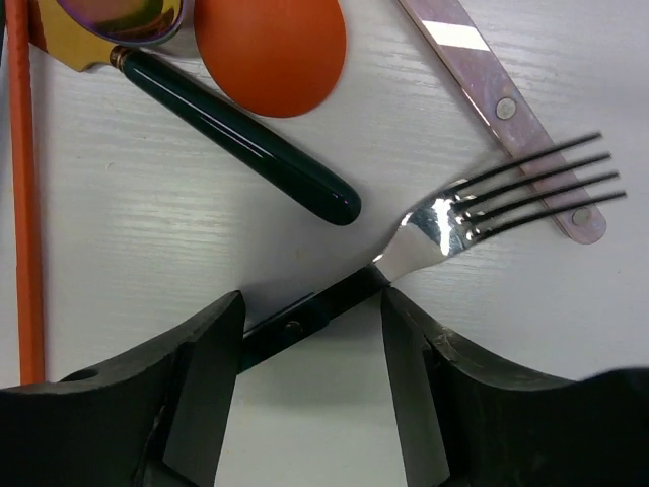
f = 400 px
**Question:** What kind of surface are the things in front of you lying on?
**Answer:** A whitish, wood-grained surface

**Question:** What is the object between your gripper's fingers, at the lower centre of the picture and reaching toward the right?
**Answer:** A fork with a black handle

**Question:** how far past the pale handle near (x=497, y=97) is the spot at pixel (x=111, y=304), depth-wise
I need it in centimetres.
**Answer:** 3.2

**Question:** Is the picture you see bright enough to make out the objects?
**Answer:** Yes, it is lit well enough to see the objects clearly, with some shiny reflections.

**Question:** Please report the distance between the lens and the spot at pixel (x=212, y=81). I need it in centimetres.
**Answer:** 11.8

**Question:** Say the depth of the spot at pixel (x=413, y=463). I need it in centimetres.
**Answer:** 10.0

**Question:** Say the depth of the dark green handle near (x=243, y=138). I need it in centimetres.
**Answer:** 11.7

